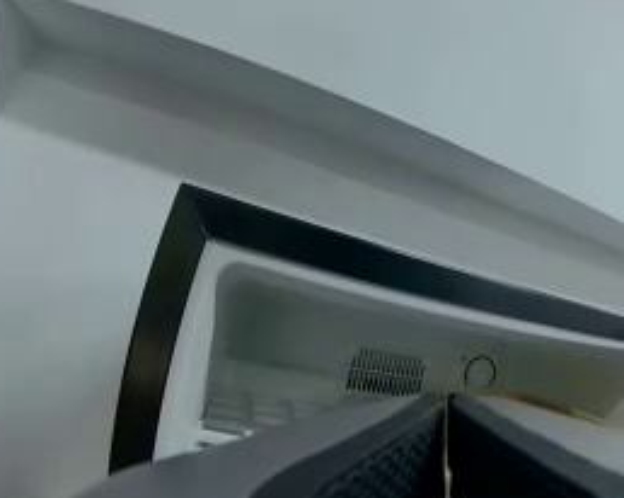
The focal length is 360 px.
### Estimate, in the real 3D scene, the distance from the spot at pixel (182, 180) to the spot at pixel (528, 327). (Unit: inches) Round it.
Estimated: 22 in.

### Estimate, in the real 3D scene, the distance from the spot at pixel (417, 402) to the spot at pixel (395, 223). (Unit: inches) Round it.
Estimated: 23 in.

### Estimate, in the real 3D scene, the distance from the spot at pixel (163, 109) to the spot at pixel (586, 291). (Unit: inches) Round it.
Estimated: 38 in.

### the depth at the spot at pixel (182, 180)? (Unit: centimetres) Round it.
Estimated at 60 cm.

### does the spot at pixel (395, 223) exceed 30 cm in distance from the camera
Yes

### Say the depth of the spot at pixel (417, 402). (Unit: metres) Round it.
I'd estimate 0.10 m.

